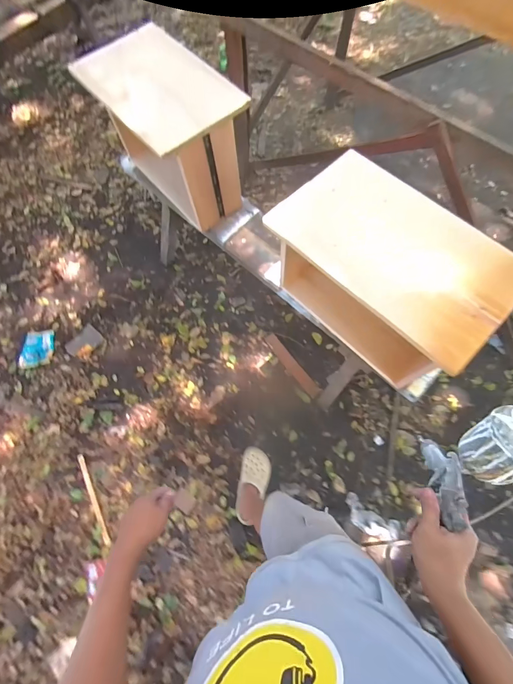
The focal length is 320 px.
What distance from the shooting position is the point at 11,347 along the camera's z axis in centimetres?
144.2

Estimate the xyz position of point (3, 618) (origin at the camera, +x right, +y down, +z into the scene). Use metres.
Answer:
(-0.831, 0.910, 1.049)

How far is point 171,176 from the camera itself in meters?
1.060

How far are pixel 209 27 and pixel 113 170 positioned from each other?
3.898 feet

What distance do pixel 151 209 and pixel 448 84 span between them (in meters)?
1.838

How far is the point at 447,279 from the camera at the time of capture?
69.7 cm

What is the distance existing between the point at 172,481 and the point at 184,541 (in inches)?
8.27

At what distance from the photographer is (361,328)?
42.80 inches

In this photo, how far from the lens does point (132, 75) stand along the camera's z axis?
0.926 meters

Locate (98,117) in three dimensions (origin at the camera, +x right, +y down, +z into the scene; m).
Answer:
(-0.904, -1.281, 1.825)

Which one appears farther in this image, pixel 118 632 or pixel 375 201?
pixel 375 201

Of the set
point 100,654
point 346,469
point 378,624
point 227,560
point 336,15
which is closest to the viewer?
point 378,624

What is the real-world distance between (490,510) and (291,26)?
2774mm

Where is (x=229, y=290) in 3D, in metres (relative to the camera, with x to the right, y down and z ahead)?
(-0.131, -0.251, 1.558)

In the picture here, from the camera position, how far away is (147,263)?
1.591m

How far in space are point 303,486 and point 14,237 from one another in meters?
1.801

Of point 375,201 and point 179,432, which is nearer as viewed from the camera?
point 375,201

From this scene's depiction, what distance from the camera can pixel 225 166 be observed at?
101.5 cm

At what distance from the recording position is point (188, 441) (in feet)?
4.269

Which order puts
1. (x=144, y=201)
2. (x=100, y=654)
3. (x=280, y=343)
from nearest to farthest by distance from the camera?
(x=100, y=654) → (x=280, y=343) → (x=144, y=201)

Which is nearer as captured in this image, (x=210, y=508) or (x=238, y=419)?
(x=210, y=508)

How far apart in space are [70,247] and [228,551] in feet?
5.096

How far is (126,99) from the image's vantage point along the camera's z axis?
3.055 ft
